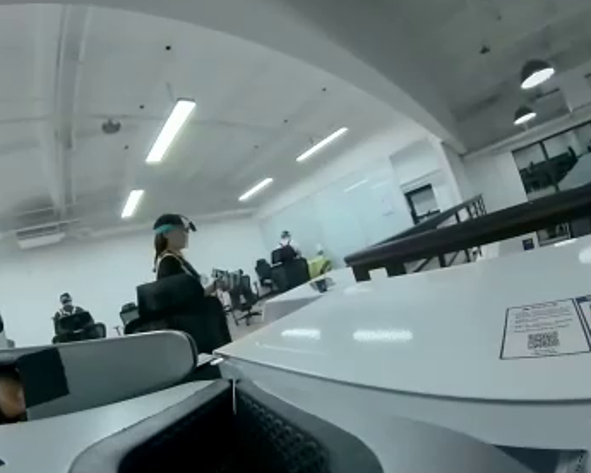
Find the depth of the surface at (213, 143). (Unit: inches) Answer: 174.6 inches.
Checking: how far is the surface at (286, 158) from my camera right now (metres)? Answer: 5.785 metres.
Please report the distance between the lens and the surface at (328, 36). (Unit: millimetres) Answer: 1328 millimetres.
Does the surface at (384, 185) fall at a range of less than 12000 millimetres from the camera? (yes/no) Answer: Yes.
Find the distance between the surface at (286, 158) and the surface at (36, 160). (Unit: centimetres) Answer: 477.5 centimetres.
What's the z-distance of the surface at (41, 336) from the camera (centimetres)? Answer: 314.3 centimetres.
